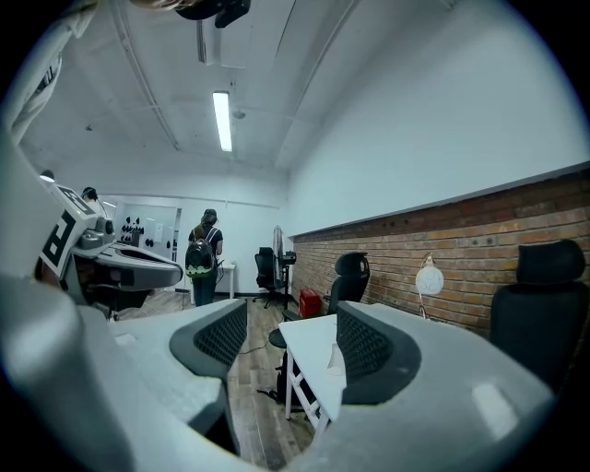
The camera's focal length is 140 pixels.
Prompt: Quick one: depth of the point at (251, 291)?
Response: About 303 centimetres.

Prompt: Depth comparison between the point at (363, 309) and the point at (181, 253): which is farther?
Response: The farther one is the point at (181, 253).

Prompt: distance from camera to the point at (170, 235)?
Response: It's 271 centimetres away.

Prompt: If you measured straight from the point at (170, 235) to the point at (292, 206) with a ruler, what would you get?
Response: Roughly 298 centimetres in a straight line.

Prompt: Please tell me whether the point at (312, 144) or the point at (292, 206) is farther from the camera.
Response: The point at (292, 206) sits farther back.

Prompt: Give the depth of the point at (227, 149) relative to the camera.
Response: It's roughly 232 centimetres from the lens.

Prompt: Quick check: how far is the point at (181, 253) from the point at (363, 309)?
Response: Around 369 centimetres, point to point.

